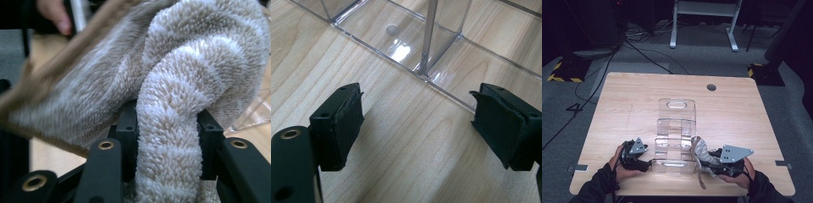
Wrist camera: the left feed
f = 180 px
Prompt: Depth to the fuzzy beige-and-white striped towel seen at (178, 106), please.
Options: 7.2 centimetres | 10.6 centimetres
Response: 7.2 centimetres

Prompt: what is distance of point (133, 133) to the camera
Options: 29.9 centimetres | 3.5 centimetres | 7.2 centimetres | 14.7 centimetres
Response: 7.2 centimetres

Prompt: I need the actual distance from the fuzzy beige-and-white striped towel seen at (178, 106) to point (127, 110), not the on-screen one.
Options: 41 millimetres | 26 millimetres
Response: 26 millimetres

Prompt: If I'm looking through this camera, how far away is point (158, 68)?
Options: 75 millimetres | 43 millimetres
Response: 75 millimetres

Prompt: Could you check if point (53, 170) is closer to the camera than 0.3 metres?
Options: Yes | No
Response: Yes

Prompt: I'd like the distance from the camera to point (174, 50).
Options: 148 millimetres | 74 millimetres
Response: 74 millimetres

